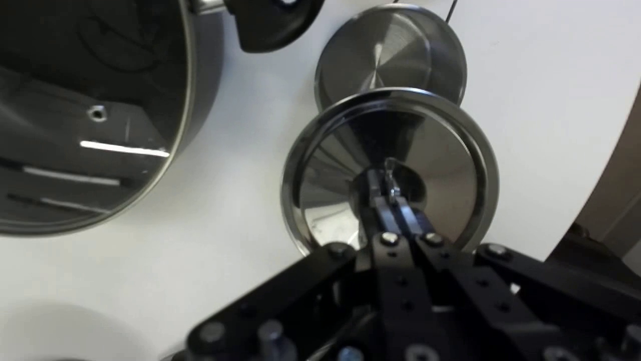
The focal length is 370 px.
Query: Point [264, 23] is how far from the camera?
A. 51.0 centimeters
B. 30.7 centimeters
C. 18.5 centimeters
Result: C
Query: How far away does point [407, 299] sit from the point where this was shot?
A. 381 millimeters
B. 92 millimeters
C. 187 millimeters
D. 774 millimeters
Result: B
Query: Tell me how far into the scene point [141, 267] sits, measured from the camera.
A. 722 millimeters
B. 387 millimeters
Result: B
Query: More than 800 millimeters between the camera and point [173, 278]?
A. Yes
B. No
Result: B
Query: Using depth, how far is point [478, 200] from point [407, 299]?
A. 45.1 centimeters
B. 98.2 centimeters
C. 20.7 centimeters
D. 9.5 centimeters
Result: D
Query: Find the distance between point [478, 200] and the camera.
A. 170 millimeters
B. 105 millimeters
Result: A
